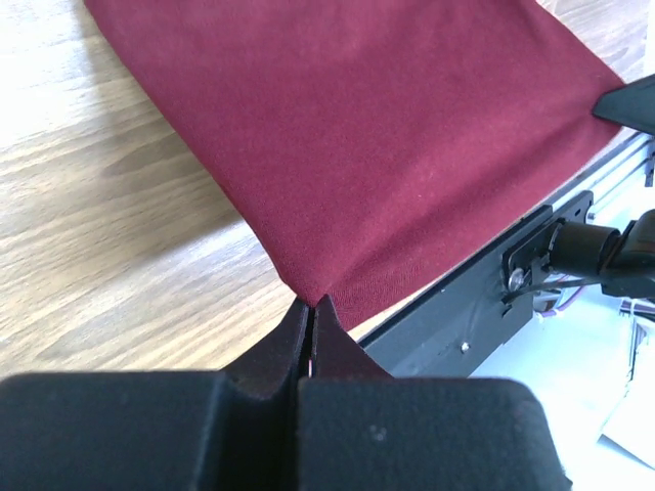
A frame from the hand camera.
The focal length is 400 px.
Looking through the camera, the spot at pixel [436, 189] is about 19 cm away.
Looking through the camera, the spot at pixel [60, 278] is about 19 cm away.
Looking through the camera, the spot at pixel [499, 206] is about 21 cm away.
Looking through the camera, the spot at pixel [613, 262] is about 40 cm away.
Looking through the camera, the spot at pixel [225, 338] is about 25 cm away.
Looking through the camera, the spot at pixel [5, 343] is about 18 cm away.
